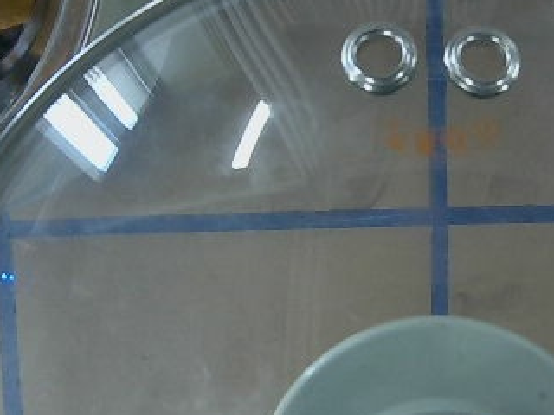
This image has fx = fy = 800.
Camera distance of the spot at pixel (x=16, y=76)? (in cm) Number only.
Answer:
40.1
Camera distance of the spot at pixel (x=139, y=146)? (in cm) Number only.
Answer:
22.3
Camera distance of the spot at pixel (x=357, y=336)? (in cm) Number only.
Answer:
15.5
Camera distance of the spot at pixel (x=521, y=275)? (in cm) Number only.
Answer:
44.0
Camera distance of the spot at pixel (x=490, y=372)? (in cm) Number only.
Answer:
14.8
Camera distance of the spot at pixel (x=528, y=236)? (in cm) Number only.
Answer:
44.0
